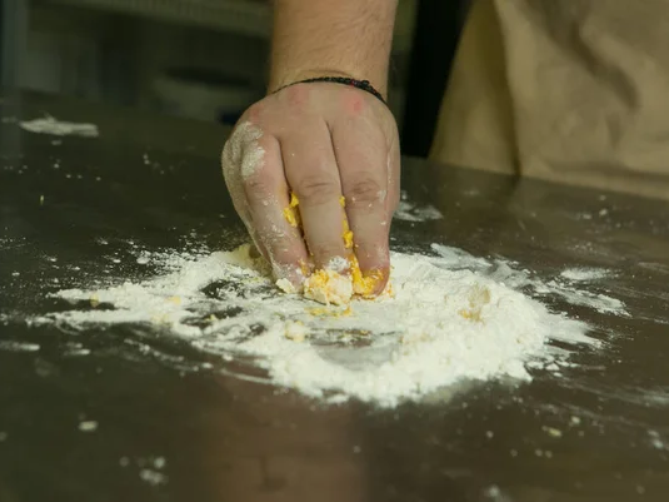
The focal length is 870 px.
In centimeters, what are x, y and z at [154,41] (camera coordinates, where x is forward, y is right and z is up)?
(295, -61, 71)

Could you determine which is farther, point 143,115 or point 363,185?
point 143,115

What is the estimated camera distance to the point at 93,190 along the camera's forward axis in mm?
901

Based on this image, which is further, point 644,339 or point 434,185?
point 434,185

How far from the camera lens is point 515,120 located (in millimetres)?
1257

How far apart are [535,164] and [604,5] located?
0.79 ft

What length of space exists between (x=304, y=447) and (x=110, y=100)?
8.68 ft

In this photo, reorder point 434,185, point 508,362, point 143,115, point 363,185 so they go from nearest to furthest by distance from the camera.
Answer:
point 508,362 → point 363,185 → point 434,185 → point 143,115

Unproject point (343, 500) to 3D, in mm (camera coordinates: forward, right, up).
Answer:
(382, 4, -109)

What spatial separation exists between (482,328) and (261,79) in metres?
2.35

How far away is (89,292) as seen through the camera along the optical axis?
60 centimetres

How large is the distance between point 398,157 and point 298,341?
9.0 inches

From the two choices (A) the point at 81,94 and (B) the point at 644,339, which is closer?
(B) the point at 644,339

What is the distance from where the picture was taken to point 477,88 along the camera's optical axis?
1319mm

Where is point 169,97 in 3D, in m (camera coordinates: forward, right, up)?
(2.70, -0.51, 0.48)

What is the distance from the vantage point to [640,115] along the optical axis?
1160 mm

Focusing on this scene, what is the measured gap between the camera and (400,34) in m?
2.26

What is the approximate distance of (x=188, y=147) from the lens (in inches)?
48.6

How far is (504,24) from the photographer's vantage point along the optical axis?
1.25 metres

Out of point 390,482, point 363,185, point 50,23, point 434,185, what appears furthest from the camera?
point 50,23

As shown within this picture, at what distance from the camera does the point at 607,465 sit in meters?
0.45

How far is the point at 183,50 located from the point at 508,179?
1948mm

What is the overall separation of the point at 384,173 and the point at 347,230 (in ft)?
0.18
